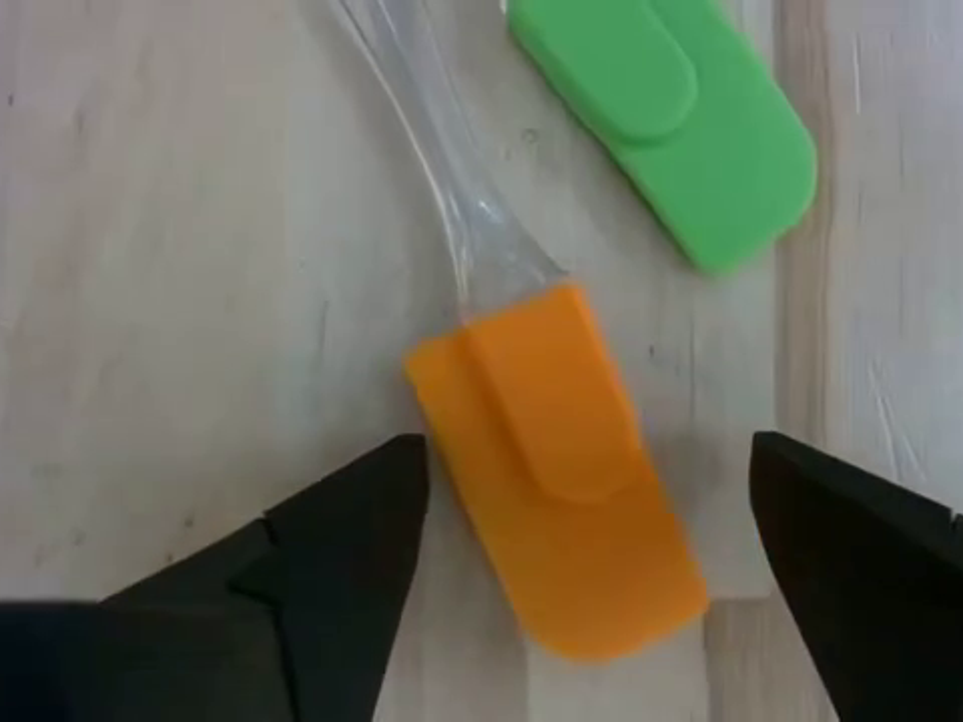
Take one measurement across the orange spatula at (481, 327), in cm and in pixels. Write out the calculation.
True size ≈ 2.9 cm
Edges: (407, 360), (576, 286)
Size in the image = √((576 − 407)² + (360 − 286)²) = 184 px
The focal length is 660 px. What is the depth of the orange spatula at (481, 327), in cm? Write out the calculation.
Depth = focal length × true size ÷ size in the image = 660 × 2.9 ÷ 184 = 10.4 cm
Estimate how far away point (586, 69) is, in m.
0.11
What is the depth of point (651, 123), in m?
0.11
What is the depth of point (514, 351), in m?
0.10
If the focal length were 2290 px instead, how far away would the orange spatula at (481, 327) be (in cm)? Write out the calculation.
Depth = focal length × true size ÷ size in the image = 2290 × 2.9 ÷ 184 = 36.1 cm
